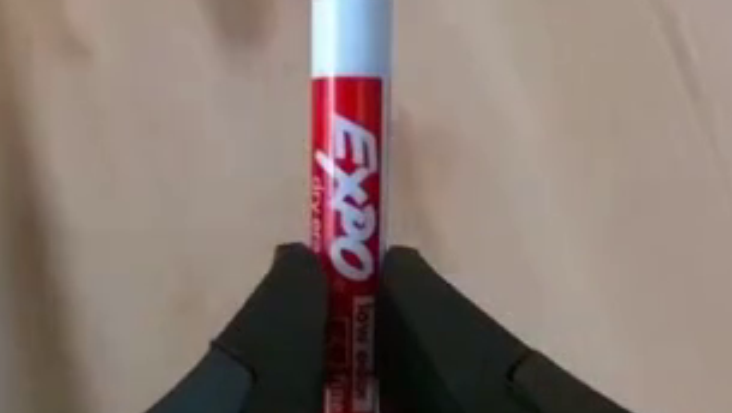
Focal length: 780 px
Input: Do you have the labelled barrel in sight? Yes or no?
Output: yes
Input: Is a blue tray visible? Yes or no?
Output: no
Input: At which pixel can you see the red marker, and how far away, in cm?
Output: (x=349, y=6), 9.4 centimetres
